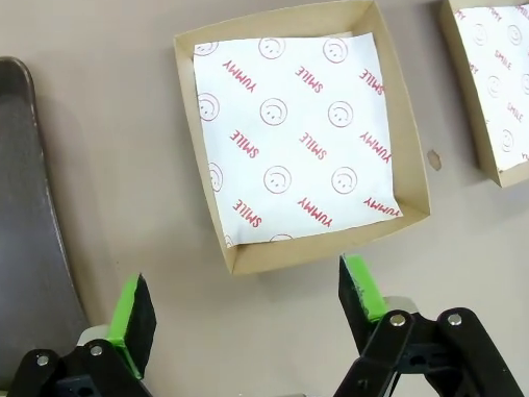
the empty lined box - width (cm)	14
